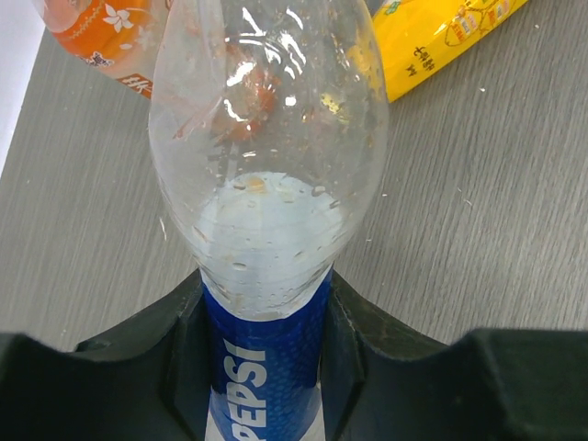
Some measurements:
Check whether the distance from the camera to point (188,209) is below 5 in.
yes
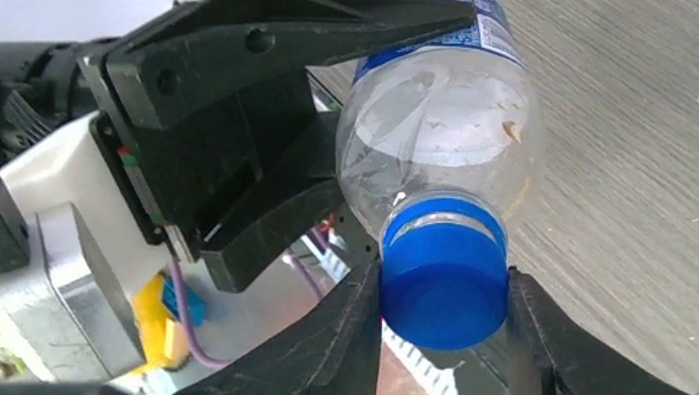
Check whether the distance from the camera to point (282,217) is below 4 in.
no
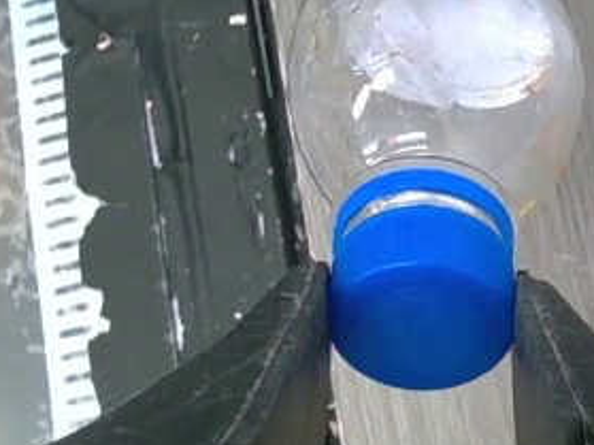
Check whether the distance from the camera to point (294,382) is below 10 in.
yes
